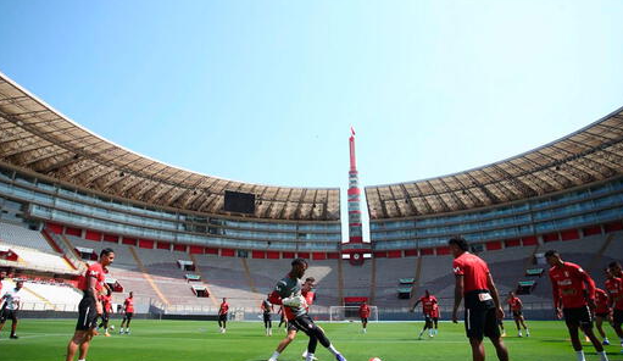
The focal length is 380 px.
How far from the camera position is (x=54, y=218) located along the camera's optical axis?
52073 millimetres

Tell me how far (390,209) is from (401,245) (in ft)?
22.4

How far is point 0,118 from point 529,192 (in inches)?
2768

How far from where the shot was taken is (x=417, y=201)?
6744cm

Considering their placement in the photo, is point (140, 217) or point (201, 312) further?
point (140, 217)

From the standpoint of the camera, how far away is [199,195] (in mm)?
64403

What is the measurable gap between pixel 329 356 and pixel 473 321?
4688 mm

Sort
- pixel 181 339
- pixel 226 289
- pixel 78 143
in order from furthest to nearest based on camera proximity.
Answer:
pixel 226 289 > pixel 78 143 > pixel 181 339

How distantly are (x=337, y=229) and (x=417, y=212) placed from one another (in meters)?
15.1

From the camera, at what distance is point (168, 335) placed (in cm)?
1679

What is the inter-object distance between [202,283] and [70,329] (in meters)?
39.3

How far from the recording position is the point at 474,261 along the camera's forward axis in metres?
5.87

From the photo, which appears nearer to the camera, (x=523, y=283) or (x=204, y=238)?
(x=523, y=283)

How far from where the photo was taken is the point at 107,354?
30.2 feet

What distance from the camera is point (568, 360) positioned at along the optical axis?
325 inches

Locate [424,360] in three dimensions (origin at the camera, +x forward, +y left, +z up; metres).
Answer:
(8.72, -2.58, -4.10)

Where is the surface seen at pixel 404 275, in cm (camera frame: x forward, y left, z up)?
(6157, -1490, -1521)

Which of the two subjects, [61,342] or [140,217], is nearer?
[61,342]

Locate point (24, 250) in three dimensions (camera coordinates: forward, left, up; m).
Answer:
(43.30, 32.62, -8.00)

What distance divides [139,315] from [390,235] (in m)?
43.7

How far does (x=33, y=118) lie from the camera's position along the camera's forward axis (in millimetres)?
39154

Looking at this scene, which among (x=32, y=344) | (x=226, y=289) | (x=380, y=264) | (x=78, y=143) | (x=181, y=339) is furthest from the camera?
(x=380, y=264)

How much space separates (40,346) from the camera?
1029cm
